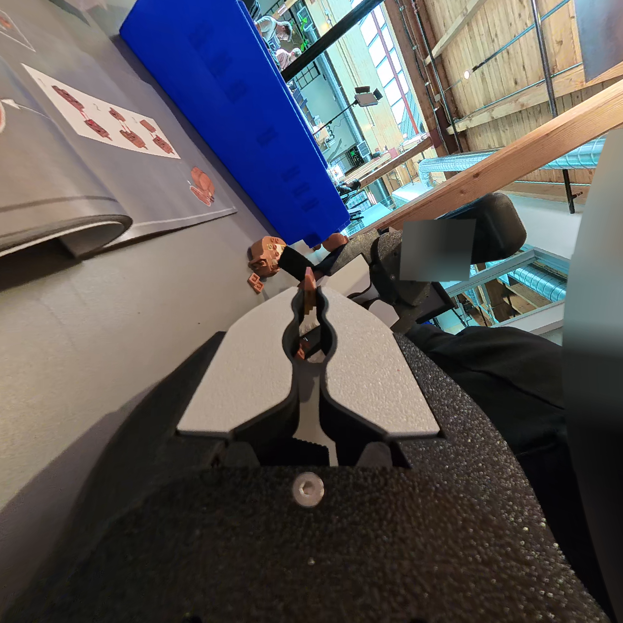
Input: Is pixel 205,102 or is pixel 399,17 the farther one from the camera?
Output: pixel 399,17
Input: Could you estimate how far pixel 290,307 is from the camera, in centimetres?
Output: 10.9
Input: Can you see whether pixel 81,218 or pixel 523,4 is farther from the camera?
Output: pixel 523,4
Input: distance camera pixel 183,245
Give it in centimetres.
Output: 18.5
Input: Find the distance between pixel 456,63 and the camera. Give it in centimetres.
Output: 441.5
